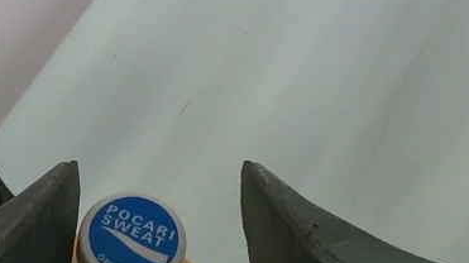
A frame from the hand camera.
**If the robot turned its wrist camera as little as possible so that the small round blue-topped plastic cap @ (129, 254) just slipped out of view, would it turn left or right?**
right

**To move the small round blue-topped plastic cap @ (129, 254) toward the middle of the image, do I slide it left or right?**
right

